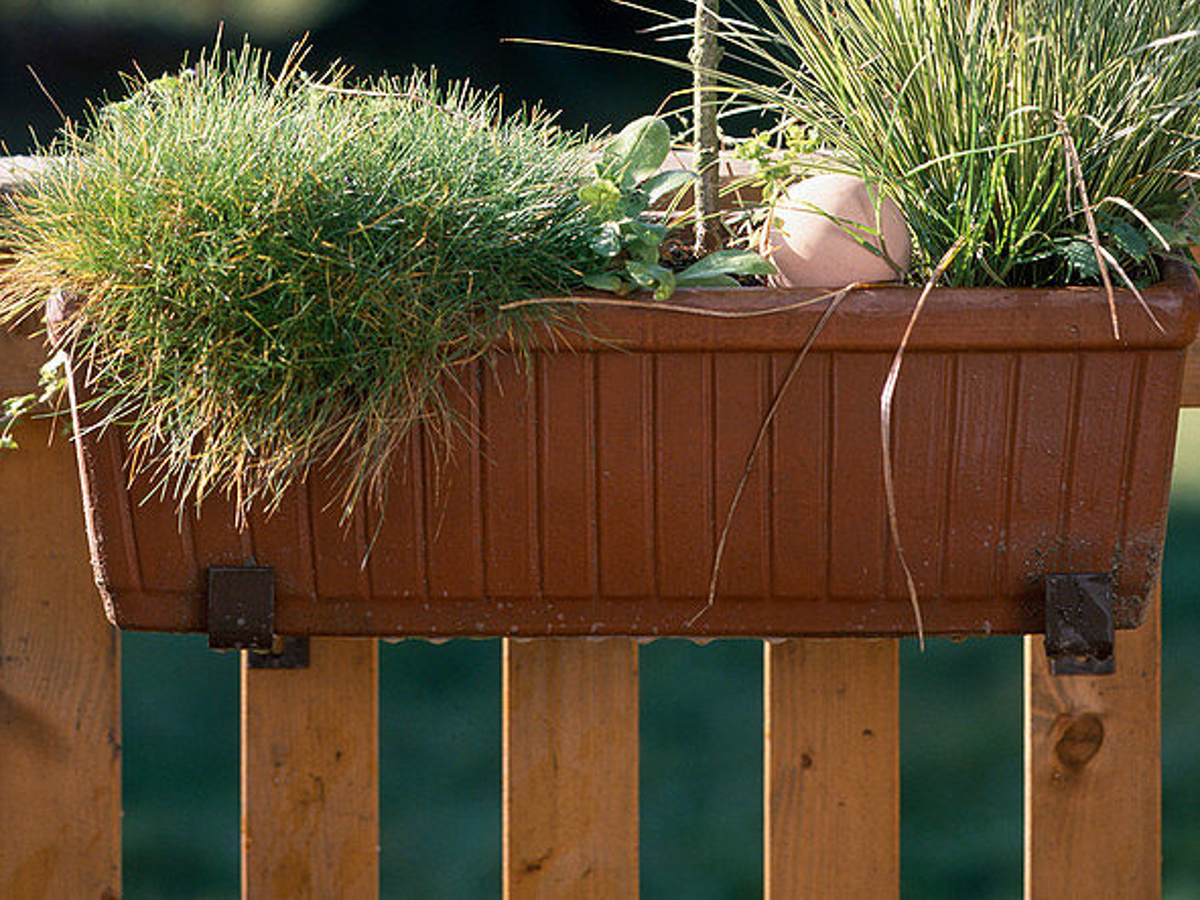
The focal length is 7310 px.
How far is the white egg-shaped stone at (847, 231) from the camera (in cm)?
391.2
